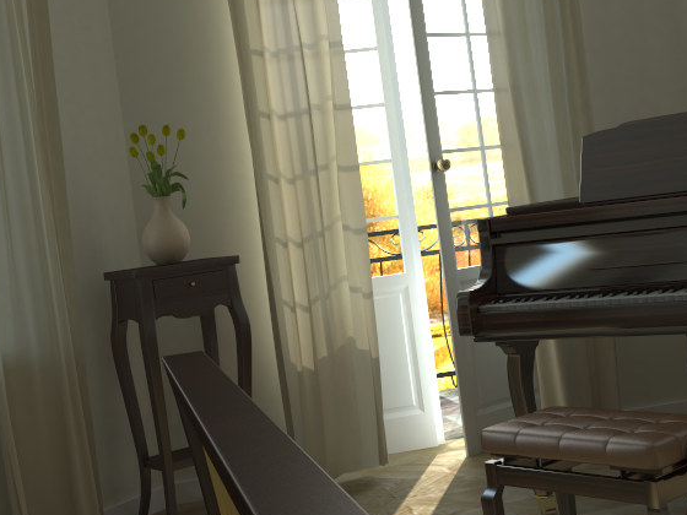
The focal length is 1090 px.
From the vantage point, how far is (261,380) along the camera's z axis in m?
5.14

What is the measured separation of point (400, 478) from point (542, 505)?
100 centimetres

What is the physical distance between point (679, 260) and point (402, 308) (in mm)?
2089

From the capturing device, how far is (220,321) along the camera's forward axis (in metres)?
5.10

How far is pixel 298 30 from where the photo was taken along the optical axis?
4.98 meters

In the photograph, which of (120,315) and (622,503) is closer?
(622,503)

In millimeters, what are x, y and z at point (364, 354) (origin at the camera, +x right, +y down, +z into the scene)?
(97, 452, 5092)

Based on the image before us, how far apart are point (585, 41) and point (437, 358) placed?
25.4 ft

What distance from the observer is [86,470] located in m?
4.35

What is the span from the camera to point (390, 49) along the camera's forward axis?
561 cm

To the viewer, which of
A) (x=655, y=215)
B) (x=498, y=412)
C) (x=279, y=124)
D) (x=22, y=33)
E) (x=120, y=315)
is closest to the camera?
(x=655, y=215)

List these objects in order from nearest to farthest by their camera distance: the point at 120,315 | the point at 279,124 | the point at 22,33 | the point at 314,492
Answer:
the point at 314,492
the point at 22,33
the point at 120,315
the point at 279,124

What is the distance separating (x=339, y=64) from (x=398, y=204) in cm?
89

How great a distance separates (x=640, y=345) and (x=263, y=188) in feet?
6.77

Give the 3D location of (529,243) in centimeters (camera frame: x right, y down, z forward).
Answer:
(67, -5, 403)

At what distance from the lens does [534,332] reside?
3.82 meters

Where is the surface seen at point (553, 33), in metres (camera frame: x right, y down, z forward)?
(1.00, -1.07, 5.25)

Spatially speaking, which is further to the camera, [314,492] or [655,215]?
[655,215]

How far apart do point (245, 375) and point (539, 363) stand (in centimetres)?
144

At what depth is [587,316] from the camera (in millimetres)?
3709

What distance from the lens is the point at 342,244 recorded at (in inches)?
203

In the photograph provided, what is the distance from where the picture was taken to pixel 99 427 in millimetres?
4712

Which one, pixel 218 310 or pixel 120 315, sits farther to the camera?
pixel 218 310
